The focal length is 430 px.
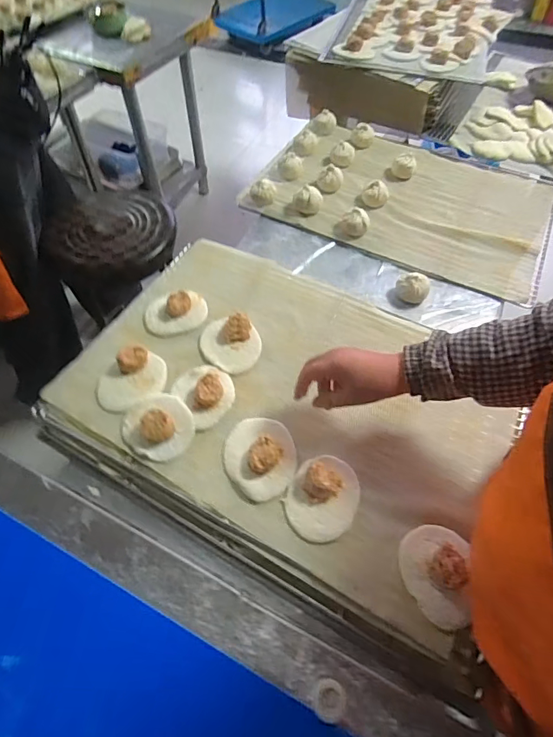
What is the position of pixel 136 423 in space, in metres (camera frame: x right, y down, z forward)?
(-0.186, 0.068, 0.586)

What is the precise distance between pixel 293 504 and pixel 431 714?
0.733 feet

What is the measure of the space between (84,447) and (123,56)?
146.2 centimetres

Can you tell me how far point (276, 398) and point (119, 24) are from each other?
1.52 meters

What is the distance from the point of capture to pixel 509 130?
3.355 feet

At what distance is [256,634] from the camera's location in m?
0.48

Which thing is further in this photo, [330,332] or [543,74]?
[543,74]

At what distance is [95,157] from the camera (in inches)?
67.19

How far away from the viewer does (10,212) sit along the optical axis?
0.88 m

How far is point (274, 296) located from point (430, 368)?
0.32 m

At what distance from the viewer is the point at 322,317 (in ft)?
2.28

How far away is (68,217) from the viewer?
3.424ft

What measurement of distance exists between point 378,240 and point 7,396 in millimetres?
1339

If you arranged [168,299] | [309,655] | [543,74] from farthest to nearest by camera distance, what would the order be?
[543,74] → [168,299] → [309,655]

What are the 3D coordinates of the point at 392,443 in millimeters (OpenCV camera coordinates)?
(152, 94, 589)

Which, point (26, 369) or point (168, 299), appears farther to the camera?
point (26, 369)

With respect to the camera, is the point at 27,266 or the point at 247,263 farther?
the point at 27,266

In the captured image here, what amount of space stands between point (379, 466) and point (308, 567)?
14.9 centimetres

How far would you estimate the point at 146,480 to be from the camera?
1.874 feet

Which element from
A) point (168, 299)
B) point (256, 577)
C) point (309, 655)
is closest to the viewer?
point (309, 655)

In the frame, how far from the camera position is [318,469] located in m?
0.53

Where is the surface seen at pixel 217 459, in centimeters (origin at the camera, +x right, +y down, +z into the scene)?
(-7.7, 11.4, 58.5)

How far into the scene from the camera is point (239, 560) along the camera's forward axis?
536 mm
